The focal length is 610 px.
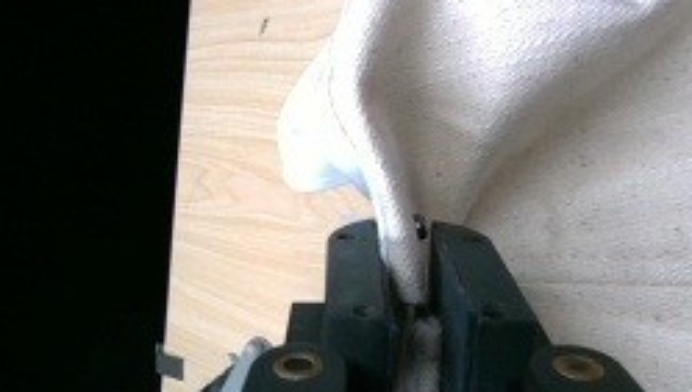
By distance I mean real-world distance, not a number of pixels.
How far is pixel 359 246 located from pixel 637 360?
0.265 feet

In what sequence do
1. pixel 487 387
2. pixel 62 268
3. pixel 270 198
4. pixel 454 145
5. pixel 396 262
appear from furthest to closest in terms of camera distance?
1. pixel 62 268
2. pixel 270 198
3. pixel 454 145
4. pixel 396 262
5. pixel 487 387

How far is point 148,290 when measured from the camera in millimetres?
740

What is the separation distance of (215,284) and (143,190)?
0.242 m

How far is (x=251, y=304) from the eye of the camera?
1.618 ft

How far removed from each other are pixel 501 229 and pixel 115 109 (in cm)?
61.8

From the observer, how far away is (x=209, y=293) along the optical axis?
0.532m

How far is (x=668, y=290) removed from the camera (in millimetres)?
135

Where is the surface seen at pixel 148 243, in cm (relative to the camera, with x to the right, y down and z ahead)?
(-23.8, 5.8, 73.1)

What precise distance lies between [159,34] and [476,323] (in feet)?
2.211

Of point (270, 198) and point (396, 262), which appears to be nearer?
point (396, 262)

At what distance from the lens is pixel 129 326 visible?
0.739 meters

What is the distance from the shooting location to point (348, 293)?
0.278 ft

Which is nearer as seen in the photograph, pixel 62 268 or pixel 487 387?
pixel 487 387

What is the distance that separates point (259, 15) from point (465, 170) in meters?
0.394

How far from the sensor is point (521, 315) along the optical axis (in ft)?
0.247

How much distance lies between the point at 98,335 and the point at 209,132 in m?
0.341

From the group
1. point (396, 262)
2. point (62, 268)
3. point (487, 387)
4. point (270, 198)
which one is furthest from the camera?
point (62, 268)

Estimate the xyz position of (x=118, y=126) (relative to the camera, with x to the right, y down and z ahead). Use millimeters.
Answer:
(-258, -78, 692)

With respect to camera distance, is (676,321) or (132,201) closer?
(676,321)

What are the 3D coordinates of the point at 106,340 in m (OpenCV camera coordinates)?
(-0.291, 0.176, 0.727)

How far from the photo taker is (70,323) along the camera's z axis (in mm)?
700

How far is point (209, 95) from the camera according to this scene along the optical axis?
0.536 metres
